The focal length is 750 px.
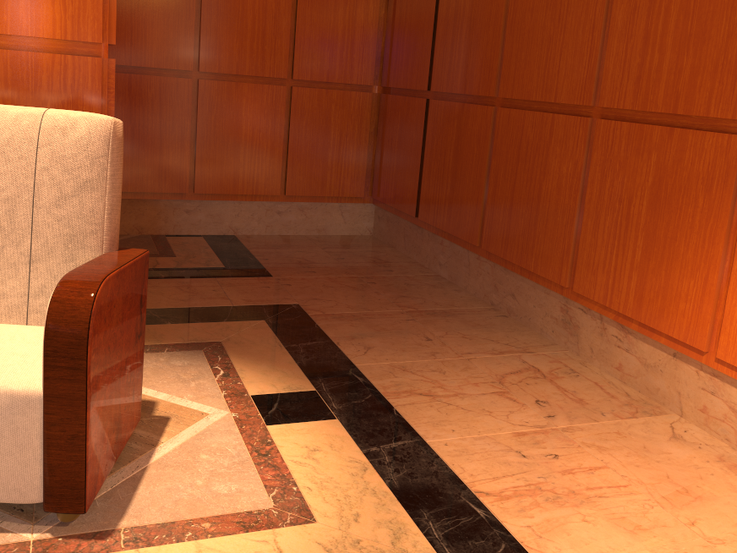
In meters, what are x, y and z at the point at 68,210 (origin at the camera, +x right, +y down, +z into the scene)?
(-0.84, -0.19, 2.08)

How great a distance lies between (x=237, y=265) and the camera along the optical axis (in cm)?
441

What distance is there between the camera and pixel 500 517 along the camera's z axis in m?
2.06

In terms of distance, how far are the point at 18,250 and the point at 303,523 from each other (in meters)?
1.08

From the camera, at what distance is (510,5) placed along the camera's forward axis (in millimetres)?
3683

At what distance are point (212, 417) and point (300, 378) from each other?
458 mm

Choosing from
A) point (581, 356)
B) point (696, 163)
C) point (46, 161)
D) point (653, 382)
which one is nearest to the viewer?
point (46, 161)

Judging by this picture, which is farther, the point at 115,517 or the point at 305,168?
the point at 305,168

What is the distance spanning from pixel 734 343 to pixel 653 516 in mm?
719

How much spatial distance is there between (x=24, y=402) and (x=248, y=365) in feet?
3.99

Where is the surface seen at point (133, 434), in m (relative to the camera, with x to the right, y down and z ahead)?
(-0.72, 0.48, 2.33)

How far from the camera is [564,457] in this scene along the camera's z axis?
242cm

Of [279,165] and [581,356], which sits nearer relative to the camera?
[581,356]

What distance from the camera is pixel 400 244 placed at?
5.12 m

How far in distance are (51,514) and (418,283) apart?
2.73 m

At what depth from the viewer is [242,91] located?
490 centimetres

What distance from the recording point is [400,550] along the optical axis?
1882 mm

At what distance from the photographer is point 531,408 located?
2766 mm

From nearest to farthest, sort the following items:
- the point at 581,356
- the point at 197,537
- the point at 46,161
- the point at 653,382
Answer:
the point at 197,537 < the point at 46,161 < the point at 653,382 < the point at 581,356

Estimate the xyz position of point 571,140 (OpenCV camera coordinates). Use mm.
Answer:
(895, -597, 3270)

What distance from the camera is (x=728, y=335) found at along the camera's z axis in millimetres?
2531

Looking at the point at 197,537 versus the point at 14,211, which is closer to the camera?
the point at 197,537

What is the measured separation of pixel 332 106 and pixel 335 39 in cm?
45
